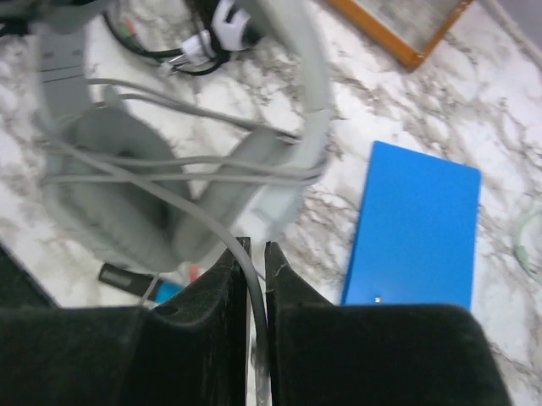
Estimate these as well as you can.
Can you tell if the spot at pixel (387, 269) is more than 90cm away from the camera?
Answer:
No.
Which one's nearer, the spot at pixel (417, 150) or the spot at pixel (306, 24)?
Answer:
spot at pixel (306, 24)
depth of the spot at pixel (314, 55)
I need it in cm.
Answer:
15.7
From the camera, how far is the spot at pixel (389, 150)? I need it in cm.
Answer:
44.7
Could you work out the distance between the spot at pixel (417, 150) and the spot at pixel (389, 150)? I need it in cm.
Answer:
4.1
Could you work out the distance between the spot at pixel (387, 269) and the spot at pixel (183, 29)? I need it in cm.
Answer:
41.1
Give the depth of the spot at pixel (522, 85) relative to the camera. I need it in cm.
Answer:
48.4
